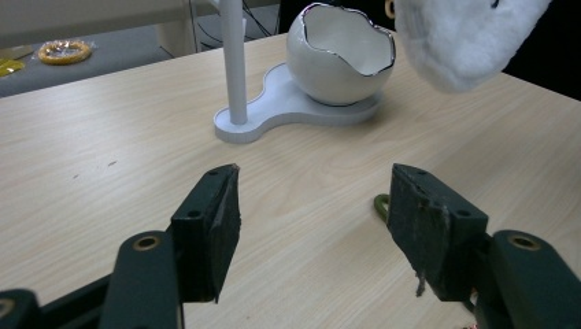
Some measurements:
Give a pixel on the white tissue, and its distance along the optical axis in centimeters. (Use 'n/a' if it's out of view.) n/a
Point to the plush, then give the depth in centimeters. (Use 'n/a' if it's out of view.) (466, 34), 19.9cm
